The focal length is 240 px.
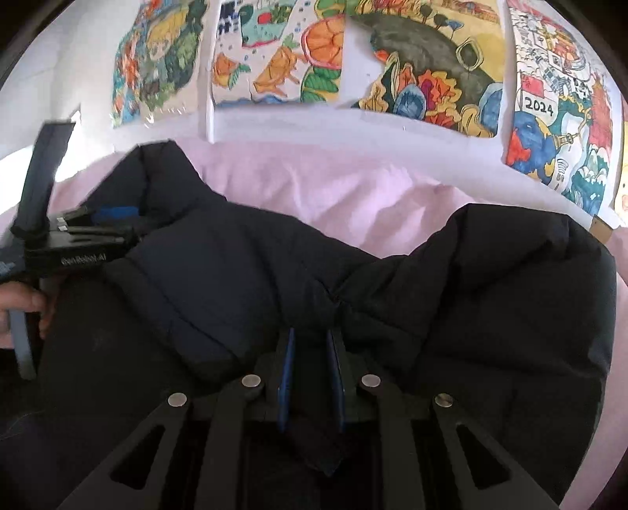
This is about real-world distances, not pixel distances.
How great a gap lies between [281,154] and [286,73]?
178mm

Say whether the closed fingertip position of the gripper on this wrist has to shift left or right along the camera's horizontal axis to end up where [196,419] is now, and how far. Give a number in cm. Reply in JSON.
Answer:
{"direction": "left", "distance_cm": 3.6}

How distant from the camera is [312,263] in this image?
0.146 meters

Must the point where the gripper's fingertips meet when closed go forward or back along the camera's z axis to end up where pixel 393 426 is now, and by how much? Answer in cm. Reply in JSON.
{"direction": "back", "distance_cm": 7.5}

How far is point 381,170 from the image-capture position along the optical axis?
0.278m

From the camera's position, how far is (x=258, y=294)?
0.137 metres

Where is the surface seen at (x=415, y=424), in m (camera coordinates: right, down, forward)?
(0.033, 0.049, 0.060)

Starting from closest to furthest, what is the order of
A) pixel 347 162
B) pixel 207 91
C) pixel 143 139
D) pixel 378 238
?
pixel 378 238
pixel 347 162
pixel 207 91
pixel 143 139

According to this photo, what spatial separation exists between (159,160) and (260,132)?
0.810 ft

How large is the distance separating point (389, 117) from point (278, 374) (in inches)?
14.69

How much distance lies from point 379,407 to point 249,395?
41 mm

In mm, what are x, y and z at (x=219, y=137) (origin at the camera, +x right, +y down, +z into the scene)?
(-187, -275, 417)

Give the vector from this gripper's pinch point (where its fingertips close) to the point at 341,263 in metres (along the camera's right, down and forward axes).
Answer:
(0.018, -0.041, 0.016)

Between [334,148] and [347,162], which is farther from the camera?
[334,148]

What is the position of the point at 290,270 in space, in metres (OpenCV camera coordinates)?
(-0.012, 0.000, 0.141)

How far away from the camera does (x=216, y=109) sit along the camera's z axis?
37.7cm

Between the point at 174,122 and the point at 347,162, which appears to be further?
the point at 174,122

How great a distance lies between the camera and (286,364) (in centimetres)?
8.7

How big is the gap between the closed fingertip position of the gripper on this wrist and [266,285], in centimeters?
4.0

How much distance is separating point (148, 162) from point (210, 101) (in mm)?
284

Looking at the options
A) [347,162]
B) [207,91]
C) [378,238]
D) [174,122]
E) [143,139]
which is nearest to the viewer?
[378,238]

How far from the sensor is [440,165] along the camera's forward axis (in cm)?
30.8

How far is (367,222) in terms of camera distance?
0.704 ft

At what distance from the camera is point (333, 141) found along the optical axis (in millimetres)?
353

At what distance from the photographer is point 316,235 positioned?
0.157 meters

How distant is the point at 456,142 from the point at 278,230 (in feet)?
1.047

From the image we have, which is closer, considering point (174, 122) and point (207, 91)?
point (207, 91)
